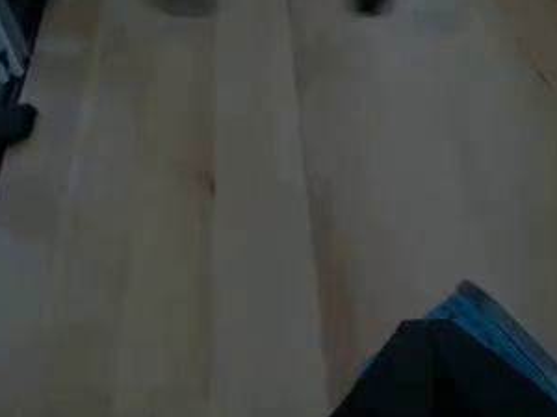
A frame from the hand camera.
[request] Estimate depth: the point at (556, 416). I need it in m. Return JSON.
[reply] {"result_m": 0.063}
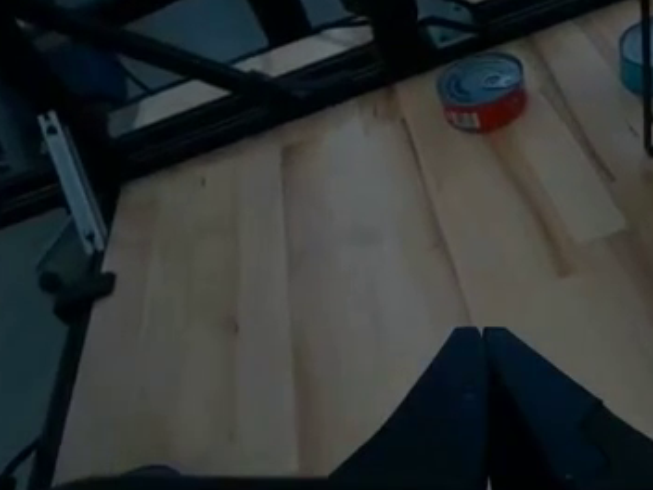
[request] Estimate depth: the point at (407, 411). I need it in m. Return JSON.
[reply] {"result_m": 0.071}
